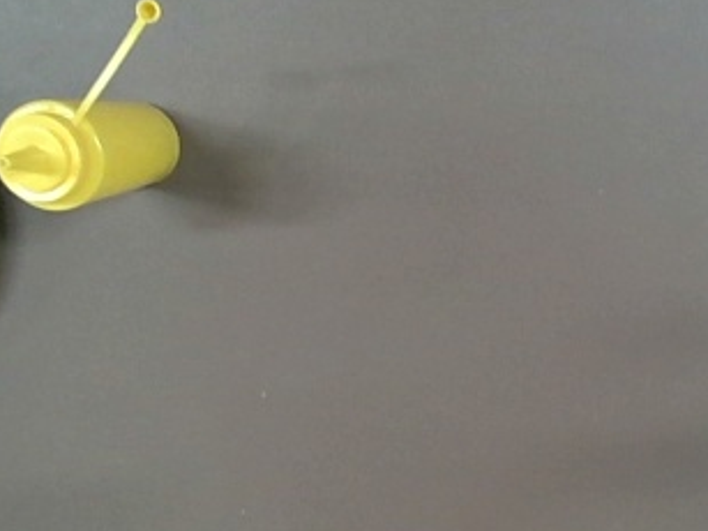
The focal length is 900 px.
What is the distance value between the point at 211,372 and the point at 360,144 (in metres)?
0.171

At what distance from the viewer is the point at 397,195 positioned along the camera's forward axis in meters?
0.543

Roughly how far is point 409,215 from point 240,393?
0.155 metres

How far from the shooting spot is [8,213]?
56.1 centimetres

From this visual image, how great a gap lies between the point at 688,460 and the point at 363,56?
32.7 cm

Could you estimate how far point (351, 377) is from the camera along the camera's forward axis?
1.852 ft

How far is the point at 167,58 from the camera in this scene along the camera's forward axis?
539mm

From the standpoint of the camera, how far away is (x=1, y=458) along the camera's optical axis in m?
0.589

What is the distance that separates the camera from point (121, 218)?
1.828ft

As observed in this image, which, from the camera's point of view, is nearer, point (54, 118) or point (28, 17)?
point (54, 118)

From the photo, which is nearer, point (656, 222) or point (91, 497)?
point (656, 222)

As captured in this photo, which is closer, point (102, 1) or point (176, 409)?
point (102, 1)

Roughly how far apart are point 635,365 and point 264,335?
0.235m

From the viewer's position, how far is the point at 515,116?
0.532m

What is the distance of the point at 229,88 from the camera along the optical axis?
0.540 metres

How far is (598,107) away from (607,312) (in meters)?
0.124

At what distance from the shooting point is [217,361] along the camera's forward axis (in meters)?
0.568

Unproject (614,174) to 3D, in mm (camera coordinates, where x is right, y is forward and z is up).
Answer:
(157, 534, 54)

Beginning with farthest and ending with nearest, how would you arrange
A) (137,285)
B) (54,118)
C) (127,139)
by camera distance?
(137,285)
(127,139)
(54,118)

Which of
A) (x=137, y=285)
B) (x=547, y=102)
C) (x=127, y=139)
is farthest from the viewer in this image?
(x=137, y=285)

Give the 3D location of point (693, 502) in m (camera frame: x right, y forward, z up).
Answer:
(0.226, 0.565, -0.157)

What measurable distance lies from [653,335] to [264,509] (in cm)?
27.7

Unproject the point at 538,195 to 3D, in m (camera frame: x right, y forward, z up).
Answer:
(0.112, 0.538, 0.042)
